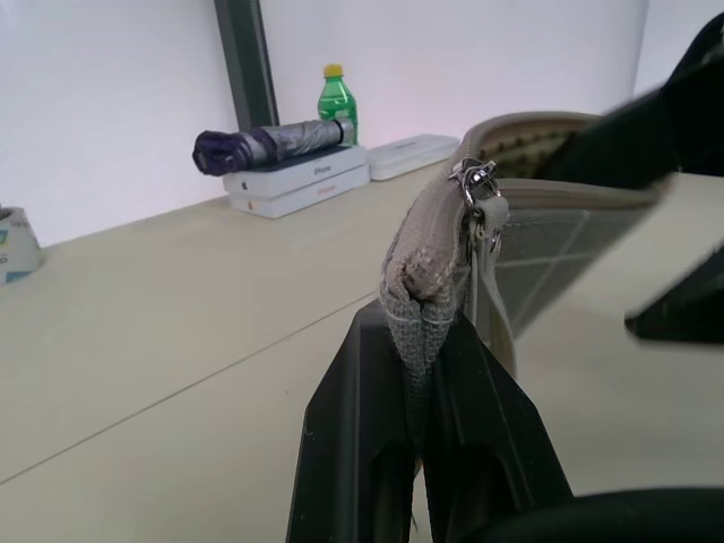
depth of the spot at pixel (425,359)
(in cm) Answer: 6.8cm
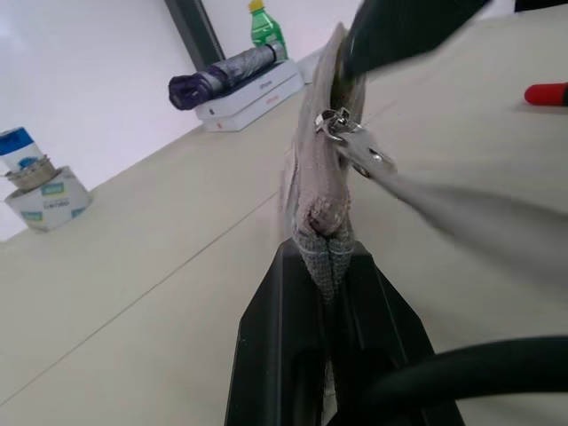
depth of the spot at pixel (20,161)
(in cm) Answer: 46.7cm
